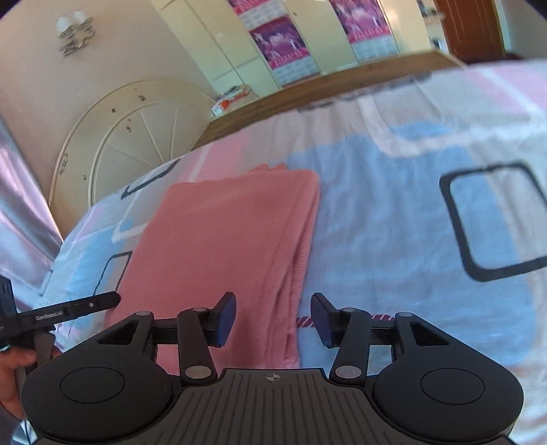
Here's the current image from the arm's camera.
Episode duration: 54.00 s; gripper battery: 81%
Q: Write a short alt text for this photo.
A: A folded cloth lies on a patterned bed sheet in front of a black gripper.
Q: What is the distance between the camera and the spot at column 326, row 30? Reply in plain English.
A: Roughly 156.3 cm from the viewpoint.
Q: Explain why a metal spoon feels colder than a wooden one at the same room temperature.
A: Metal conducts heat away from your skin faster than wood does.
Q: Please estimate how far the point at column 137, row 137 lies from the spot at column 474, row 325. Reply in plain English.
A: Just about 169.1 cm.
Q: Give the depth of the point at column 137, row 137 relative to the camera. Reply in plain English.
A: Estimated at 131.7 cm.
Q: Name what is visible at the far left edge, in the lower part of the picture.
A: A hand with black bands
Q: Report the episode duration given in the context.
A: The episode duration is 54.00 s.
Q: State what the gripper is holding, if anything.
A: Nothing clearly held; its fingers are by the cloth
Q: Quick check: how far is the spot at column 136, row 218 from the spot at column 207, row 137? Reply in plain English.
A: My estimate is 147.3 cm.
